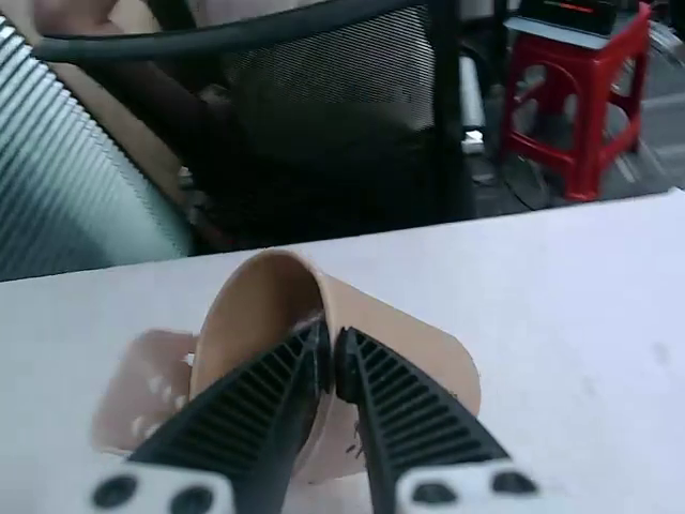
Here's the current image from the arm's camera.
- farther from camera: pixel (528,172) than pixel (36,233)? Format: JSON
- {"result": true}
- Checking: how far is pixel (610,375) from my camera right now in mm? Format: JSON
- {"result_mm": 379}
- Is pixel (629,390) in excess of 300 mm from the lens? Format: JSON
- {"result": true}
